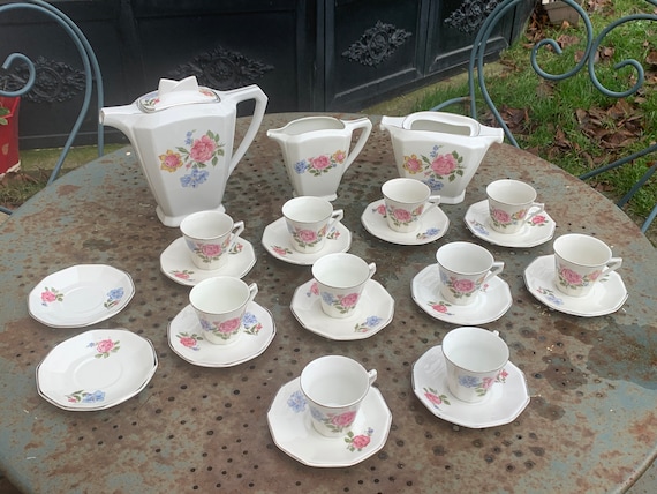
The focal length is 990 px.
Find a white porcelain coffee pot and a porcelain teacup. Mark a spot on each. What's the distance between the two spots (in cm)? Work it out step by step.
White porcelain coffee pot: pixel (187, 142), depth ≈ 122.6 cm
Porcelain teacup: pixel (334, 393), depth ≈ 102.0 cm
Gap across the image ≈ 33.4 cm
Depth gap = 122.6 − 102.0 = 20.6 cm
Total distance = √(gap across the image² + depth gap²) = √(33.4² + 20.6²) = 39.2 cm
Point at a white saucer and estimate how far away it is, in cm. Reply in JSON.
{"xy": [318, 444], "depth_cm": 98.5}
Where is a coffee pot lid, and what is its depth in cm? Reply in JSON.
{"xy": [176, 95], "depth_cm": 122.1}
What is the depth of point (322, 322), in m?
1.121
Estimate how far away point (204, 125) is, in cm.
122.5
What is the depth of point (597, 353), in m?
1.084
